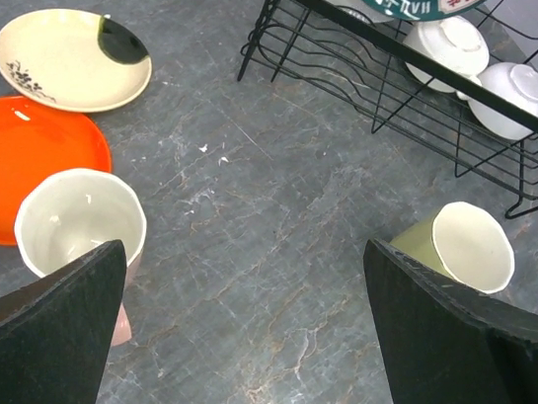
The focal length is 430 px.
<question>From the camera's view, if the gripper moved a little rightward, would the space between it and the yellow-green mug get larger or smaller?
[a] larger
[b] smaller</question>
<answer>[b]</answer>
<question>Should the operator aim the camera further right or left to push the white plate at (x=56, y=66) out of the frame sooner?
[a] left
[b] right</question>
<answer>[b]</answer>
